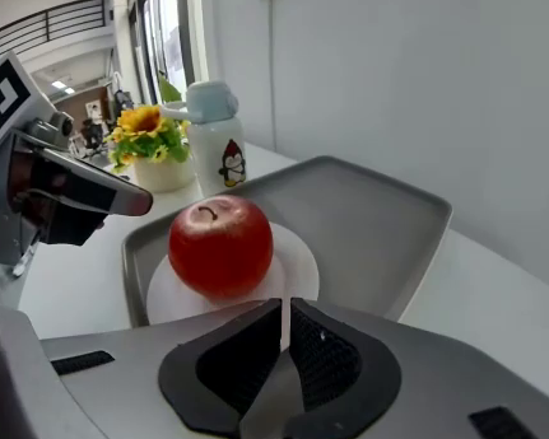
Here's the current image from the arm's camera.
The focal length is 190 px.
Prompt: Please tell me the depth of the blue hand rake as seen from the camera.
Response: I'd need a view that shows the blue hand rake, and this one doesn't.

Prompt: Distance from camera: which is greater, the red apple or point <229, 121>?
Response: Given the red apple and point <229, 121>, the farther one from the lens is point <229, 121>.

Prompt: Locate a tape measure and estimate the distance from the camera (cm).
Response: This image doesn't seem to have a tape measure in it.

Prompt: How far is point <431, 54> from me, looking through this camera?
Response: Point <431, 54> sits 20.6 cm from the camera.

Prompt: Which one's nearer, the grey tray near <380, 224> or point <443, 292>?
Response: Between the grey tray near <380, 224> and point <443, 292>, the one closer to the camera is point <443, 292>.

